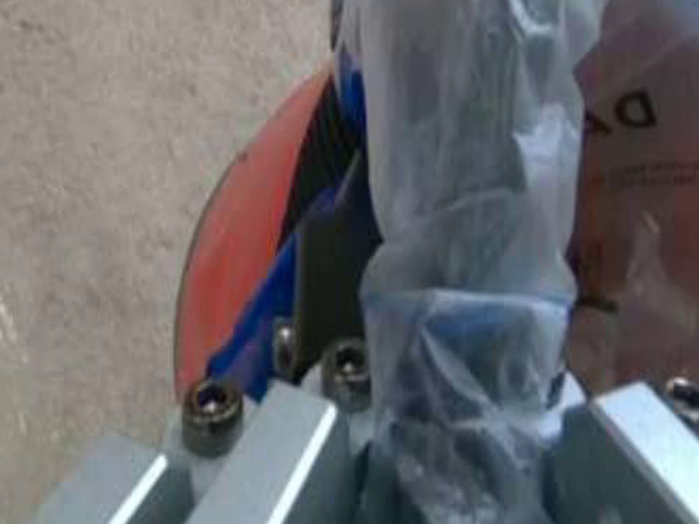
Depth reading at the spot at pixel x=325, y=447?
8.6 centimetres
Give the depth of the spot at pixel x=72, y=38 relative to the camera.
50.1 centimetres
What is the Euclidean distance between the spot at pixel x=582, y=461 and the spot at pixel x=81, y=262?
45.0 centimetres
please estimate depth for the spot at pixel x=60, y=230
47.9 centimetres
